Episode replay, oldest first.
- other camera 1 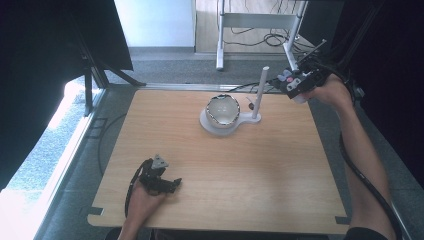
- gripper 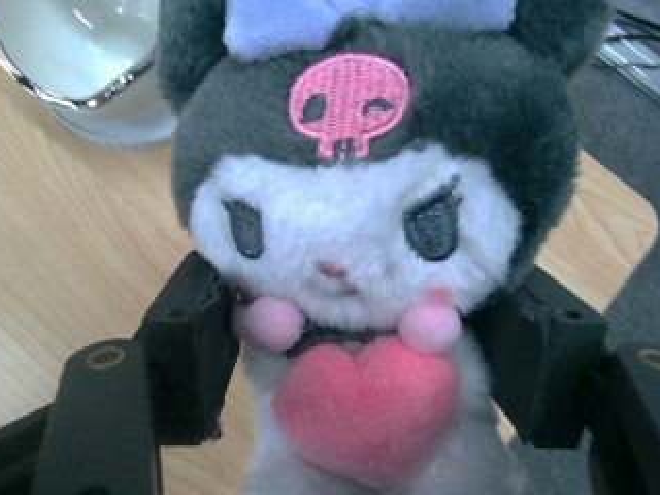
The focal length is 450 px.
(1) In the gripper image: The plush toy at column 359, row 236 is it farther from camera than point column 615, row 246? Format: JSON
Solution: {"result": false}
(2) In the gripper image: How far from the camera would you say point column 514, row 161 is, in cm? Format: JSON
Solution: {"result_cm": 6.8}
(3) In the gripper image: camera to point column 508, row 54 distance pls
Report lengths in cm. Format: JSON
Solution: {"result_cm": 6.5}
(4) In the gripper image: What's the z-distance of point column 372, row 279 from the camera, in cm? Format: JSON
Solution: {"result_cm": 7.3}
